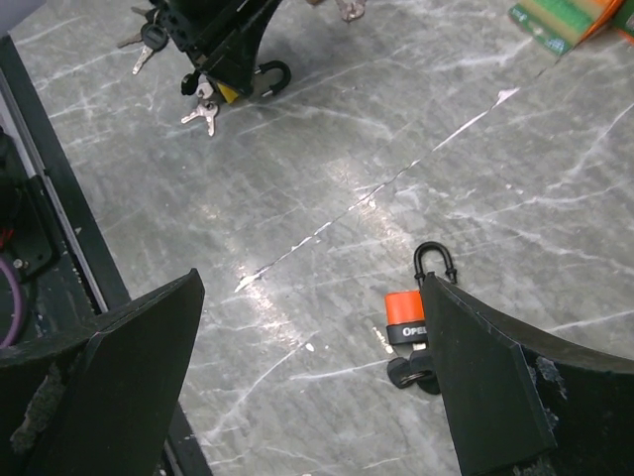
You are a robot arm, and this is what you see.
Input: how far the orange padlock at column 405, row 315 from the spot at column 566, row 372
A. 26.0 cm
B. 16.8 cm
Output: A
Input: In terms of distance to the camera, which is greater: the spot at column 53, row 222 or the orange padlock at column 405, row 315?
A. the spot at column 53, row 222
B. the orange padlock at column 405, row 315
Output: A
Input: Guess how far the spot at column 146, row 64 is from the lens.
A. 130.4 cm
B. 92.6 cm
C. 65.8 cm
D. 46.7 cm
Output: D
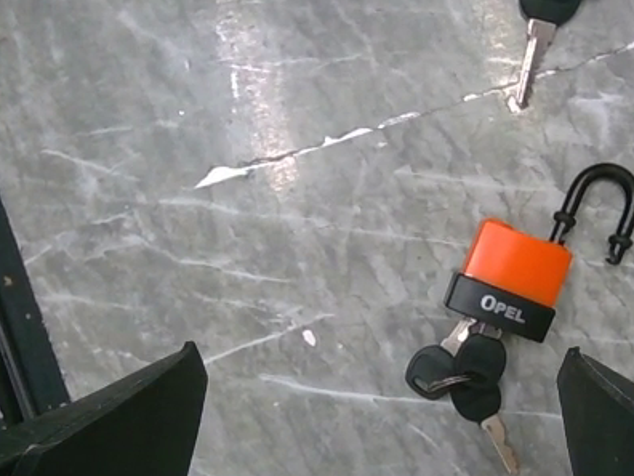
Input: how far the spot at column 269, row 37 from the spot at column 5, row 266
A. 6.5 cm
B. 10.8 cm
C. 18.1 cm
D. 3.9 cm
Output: C
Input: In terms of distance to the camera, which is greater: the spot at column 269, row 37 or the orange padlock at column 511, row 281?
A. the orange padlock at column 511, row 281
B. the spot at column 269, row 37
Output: B
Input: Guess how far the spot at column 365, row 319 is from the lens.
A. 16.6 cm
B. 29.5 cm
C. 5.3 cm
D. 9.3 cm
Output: B
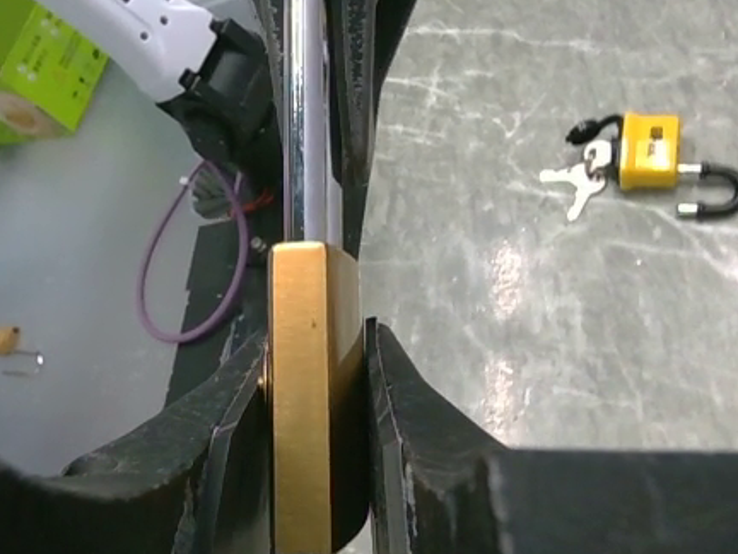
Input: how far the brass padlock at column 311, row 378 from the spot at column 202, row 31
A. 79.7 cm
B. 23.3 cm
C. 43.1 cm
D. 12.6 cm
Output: C
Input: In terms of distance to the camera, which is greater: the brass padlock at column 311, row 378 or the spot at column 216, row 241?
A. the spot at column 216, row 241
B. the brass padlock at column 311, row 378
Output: A
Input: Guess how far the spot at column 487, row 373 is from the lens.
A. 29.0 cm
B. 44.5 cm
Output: B
